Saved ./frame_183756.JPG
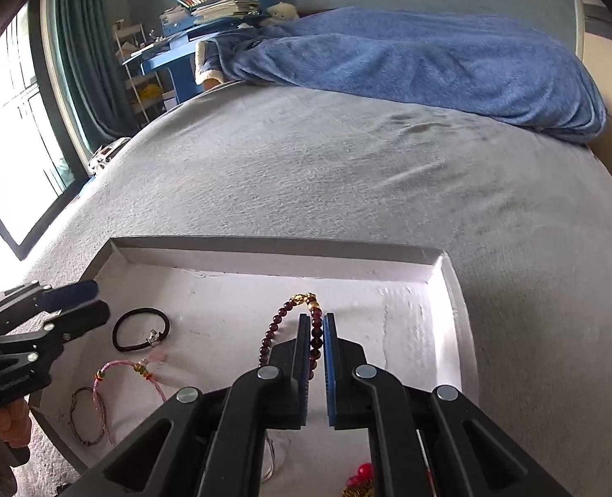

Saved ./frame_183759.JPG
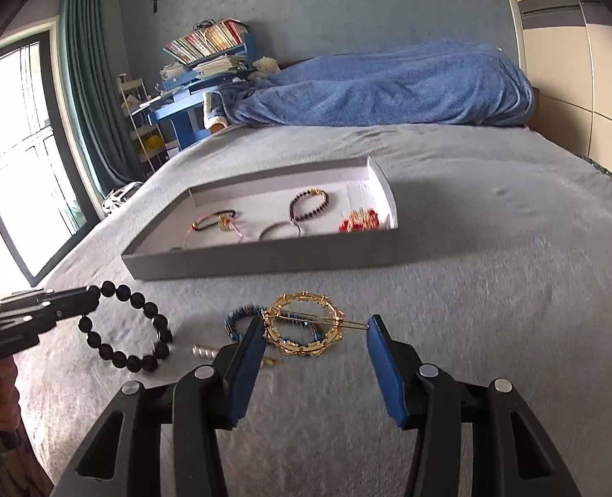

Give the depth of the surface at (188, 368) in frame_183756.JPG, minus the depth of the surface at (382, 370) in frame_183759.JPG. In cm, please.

5.9 cm.

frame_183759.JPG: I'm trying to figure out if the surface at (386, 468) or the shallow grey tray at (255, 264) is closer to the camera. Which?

The surface at (386, 468).

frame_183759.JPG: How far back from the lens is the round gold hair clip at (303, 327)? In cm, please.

17.4 cm.

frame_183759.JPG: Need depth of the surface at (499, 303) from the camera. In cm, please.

15.0 cm.

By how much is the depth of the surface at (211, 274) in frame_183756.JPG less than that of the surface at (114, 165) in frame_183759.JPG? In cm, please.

134.1 cm.

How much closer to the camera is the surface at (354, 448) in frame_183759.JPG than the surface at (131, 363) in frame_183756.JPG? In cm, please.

4.4 cm.

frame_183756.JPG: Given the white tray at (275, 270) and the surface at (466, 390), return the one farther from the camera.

The white tray at (275, 270).

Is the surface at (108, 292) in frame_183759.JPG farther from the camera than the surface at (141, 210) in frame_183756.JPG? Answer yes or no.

No.

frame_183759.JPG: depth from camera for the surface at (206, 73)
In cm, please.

109.3 cm.

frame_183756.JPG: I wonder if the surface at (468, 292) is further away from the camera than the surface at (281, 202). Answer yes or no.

No.

